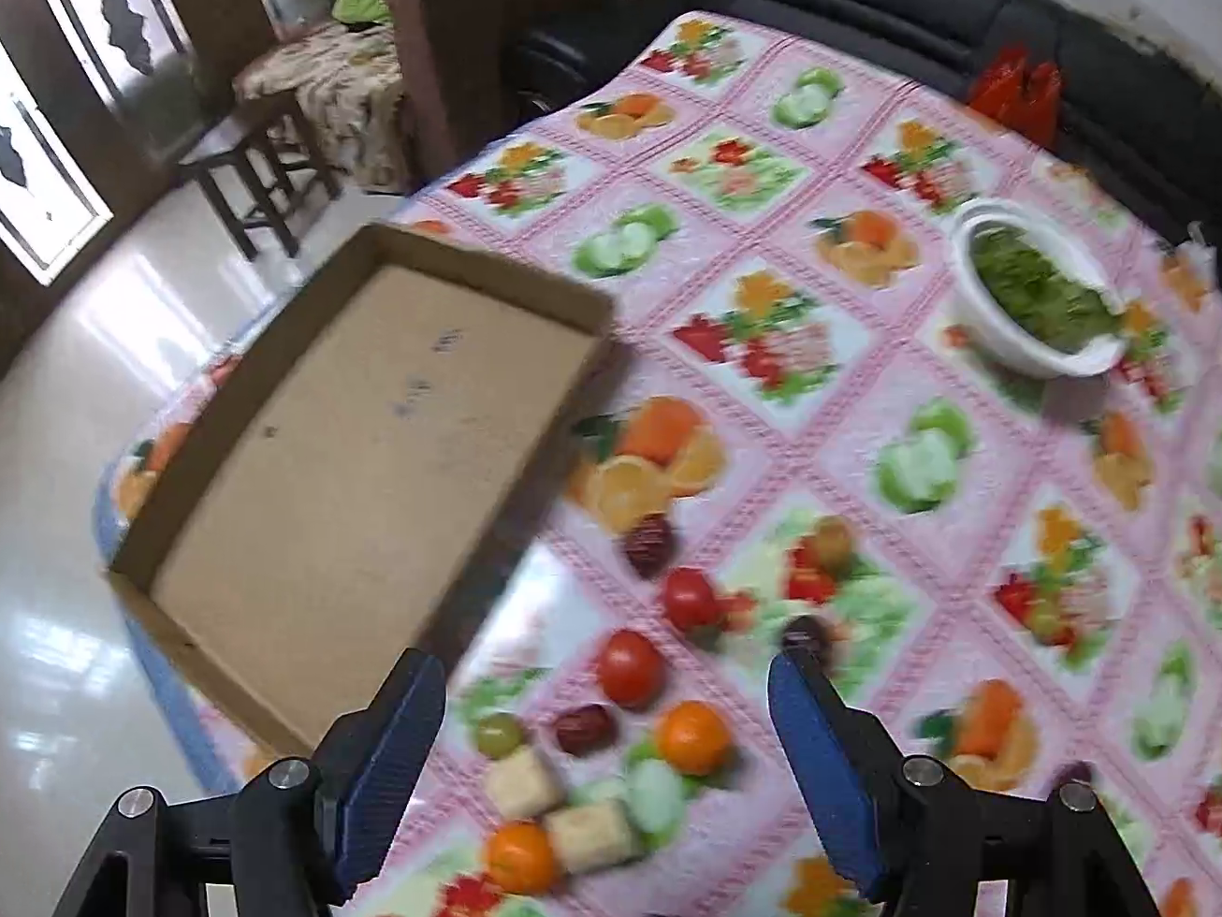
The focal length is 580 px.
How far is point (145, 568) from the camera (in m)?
0.287
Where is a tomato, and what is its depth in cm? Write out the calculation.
Position in the image: (632, 666)
Endpoints: (607, 700), (652, 642)
Apparent span = √((652 − 607)² + (700 − 642)²) = 73 px
True span ≈ 3.4 cm
Depth = focal length × true span / apparent span = 580 × 3.4 / 73 = 27.0 cm
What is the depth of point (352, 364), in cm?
35.0
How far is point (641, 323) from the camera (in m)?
0.359
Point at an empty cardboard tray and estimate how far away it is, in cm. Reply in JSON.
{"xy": [372, 454], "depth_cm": 32.3}
